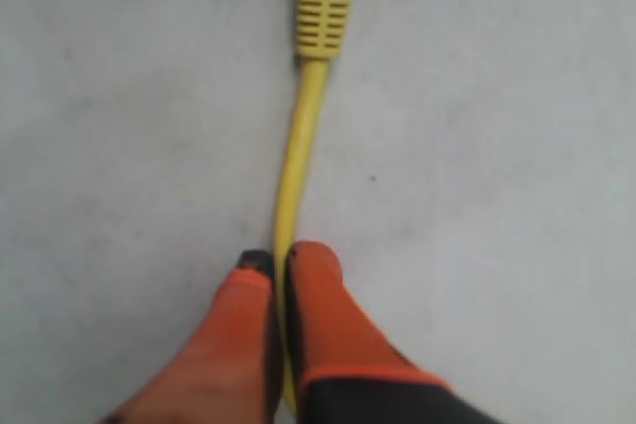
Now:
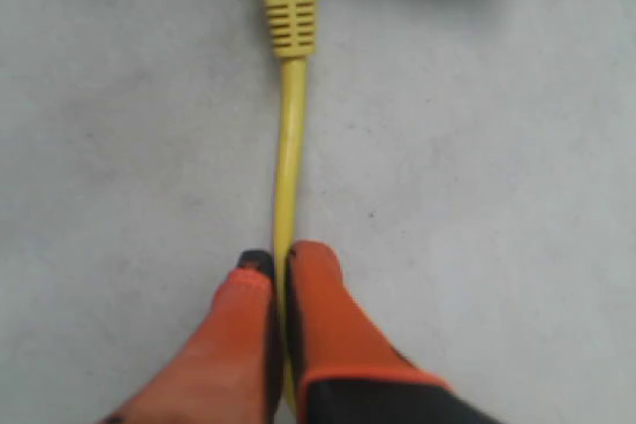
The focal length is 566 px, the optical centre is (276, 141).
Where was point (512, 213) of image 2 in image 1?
[519, 191]
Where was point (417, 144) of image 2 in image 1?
[431, 106]
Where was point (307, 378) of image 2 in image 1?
on the gripper
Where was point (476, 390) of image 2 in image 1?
[457, 371]
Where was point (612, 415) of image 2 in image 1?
[588, 407]
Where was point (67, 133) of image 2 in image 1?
[41, 49]
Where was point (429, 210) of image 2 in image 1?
[434, 179]
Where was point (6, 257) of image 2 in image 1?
out of view
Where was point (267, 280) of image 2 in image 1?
on the gripper
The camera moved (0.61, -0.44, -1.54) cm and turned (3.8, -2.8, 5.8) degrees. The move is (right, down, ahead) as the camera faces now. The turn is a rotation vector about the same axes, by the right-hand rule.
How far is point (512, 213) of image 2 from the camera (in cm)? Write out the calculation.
Same point in image 1: (519, 191)
Lens distortion: small
With the camera's turn undone = (519, 191) rotated by (-3.8, 2.8, -5.8) degrees = (560, 204)
Parallax in x = 560 - 512 = 48 px
Pixels from centre = 560 - 276 = 284 px
Depth = (focal length * move right - pixels from centre * move ahead) / parallax = (566 * 0.61 - 284 * (-1.54)) / 48 = (345.26 - (-437.36)) / 48 = 782.62 / 48 = 16.3 cm
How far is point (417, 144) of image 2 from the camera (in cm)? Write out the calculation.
Same point in image 1: (431, 106)
Lens distortion: small
With the camera's turn undone = (431, 106) rotated by (-3.8, 2.8, -5.8) degrees = (458, 126)
Parallax in x = 458 - 417 = 41 px
Pixels from centre = 458 - 276 = 182 px
Depth = (focal length * move right - pixels from centre * move ahead) / parallax = (566 * 0.61 - 182 * (-1.54)) / 41 = (345.26 - (-280.28)) / 41 = 625.54 / 41 = 15.3 cm
